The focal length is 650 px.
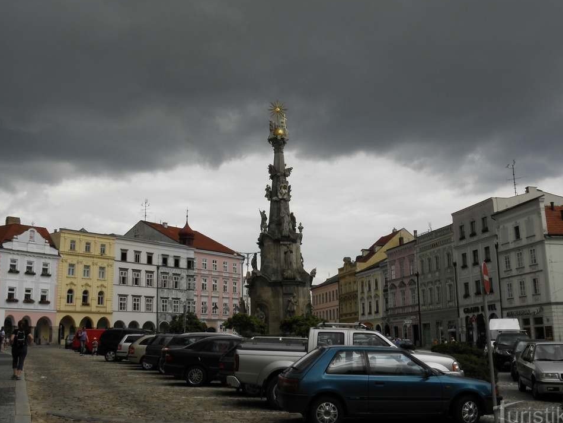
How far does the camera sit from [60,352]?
48631 millimetres

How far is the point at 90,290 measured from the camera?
7782 cm

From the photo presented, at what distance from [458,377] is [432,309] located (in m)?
58.4

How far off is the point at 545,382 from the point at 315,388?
7.52 meters

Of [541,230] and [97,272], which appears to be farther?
[97,272]

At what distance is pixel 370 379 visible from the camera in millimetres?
11572

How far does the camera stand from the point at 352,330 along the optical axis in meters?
16.3

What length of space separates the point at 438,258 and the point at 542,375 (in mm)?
54165

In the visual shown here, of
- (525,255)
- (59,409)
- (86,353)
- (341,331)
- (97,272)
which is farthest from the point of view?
(97,272)

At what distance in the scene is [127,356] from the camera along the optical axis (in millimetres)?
31701

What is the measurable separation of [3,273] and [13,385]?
5711 cm

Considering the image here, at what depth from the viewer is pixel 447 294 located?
217ft

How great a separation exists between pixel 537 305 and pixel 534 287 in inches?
65.1

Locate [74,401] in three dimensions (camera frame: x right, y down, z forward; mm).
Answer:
(-4867, 4460, 15481)

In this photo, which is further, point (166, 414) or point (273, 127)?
point (273, 127)

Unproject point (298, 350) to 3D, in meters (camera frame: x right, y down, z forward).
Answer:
(0.45, 3.54, 16.55)

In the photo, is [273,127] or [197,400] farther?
[273,127]

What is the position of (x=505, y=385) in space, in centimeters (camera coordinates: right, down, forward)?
(714, 554, 2063)

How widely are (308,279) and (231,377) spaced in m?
26.1

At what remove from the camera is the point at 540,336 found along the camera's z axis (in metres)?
52.7

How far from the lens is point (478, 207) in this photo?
62995 millimetres

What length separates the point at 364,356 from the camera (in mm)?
11826

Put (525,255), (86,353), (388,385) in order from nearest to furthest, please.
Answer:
(388,385)
(86,353)
(525,255)
